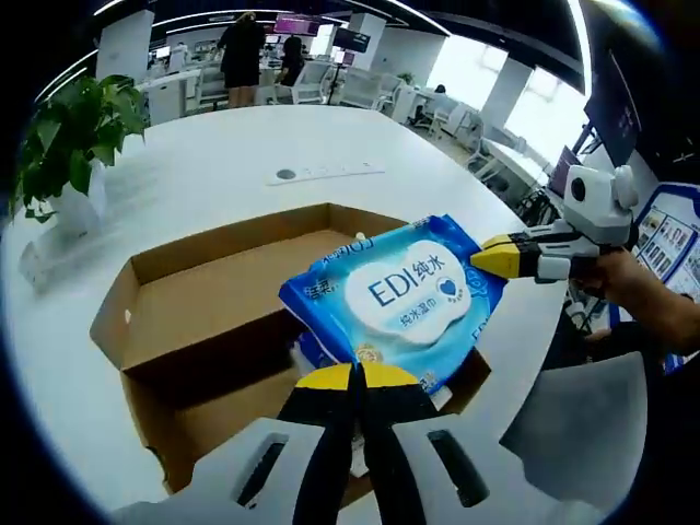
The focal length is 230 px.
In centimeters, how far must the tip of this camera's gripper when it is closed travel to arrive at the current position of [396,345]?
2.8

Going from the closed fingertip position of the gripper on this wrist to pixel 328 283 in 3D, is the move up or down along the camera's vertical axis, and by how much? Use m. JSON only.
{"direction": "up", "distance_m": 0.036}

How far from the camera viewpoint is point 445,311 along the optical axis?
0.154m

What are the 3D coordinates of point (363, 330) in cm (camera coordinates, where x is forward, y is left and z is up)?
(13.5, -0.3, -4.2)

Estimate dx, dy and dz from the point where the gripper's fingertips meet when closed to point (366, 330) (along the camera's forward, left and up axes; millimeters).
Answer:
(11, -8, 8)

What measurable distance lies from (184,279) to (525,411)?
1.720ft

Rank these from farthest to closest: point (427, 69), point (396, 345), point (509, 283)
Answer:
point (427, 69) > point (509, 283) > point (396, 345)

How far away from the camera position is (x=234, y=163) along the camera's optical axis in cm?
42.6

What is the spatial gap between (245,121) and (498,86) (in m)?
5.174

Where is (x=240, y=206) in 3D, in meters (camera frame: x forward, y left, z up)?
(0.351, 0.201, 0.093)

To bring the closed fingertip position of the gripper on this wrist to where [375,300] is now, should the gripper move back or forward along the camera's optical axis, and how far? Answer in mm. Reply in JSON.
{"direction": "forward", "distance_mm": 21}

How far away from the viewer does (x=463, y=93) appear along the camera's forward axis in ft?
12.194

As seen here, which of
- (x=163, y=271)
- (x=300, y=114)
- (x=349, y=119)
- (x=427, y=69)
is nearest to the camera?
(x=163, y=271)

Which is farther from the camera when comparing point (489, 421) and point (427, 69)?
point (427, 69)

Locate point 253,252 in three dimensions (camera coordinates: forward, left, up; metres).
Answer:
(0.280, 0.136, 0.011)

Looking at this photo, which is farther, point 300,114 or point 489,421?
point 300,114

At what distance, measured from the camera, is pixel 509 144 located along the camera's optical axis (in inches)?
129.46

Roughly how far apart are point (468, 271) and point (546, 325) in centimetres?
39.1

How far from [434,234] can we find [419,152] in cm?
66.5

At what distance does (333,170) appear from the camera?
0.496m

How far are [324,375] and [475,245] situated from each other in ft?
0.573

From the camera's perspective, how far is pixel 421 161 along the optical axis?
686 millimetres

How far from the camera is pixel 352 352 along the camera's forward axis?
0.122 metres

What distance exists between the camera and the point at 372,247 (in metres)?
0.168

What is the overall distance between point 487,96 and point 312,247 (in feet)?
17.627

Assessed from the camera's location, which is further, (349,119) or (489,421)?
(349,119)

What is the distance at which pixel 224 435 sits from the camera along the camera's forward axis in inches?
5.84
